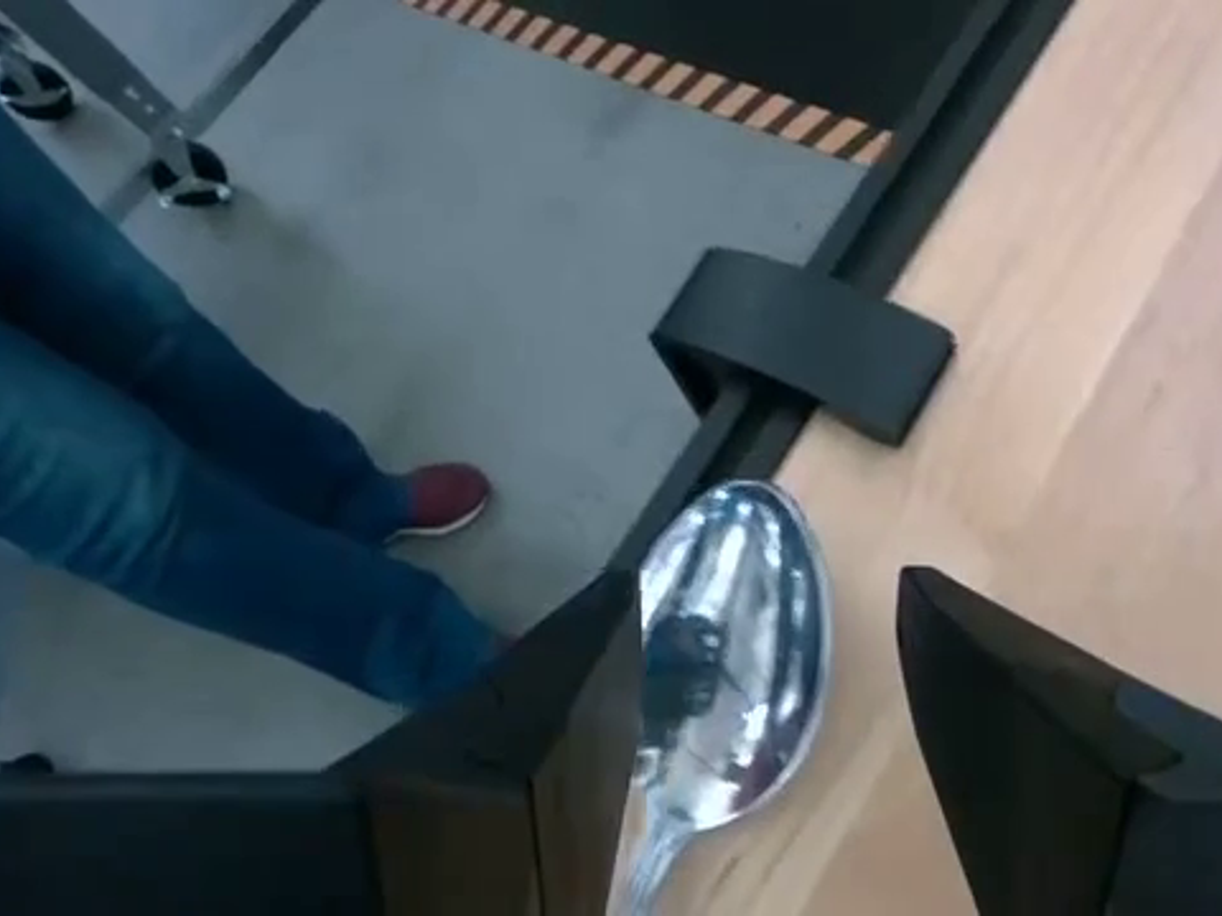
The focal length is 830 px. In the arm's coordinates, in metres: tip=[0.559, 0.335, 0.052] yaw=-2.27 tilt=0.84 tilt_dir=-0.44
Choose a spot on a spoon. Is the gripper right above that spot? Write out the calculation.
Spoon: at (734, 647)
Where the gripper would land: (792, 633)
Error right in the picture ≈ -0.009 m
Error up in the picture ≈ -0.001 m
Picture right, in the arm's axes = (cos(yaw), sin(yaw)) = (cos(-2.27), sin(-2.27)) = (-0.644, -0.765)
Picture up, in the arm's axes = (-sin(yaw), cos(yaw)) = (0.765, -0.644)
Move = error right × picture right + error up × picture up = -0.009 × (-0.644, -0.765) + (-0.001) × (0.765, -0.644) = (0.005, 0.008) m
New position = tip + move = (0.559, 0.335) + (0.005, 0.008) = (0.564, 0.343) m
Length of the move = √(0.005² + 0.008²) = 0.009 m
Lined up (within 0.02 m)? 0.009 < 0.02, so yes
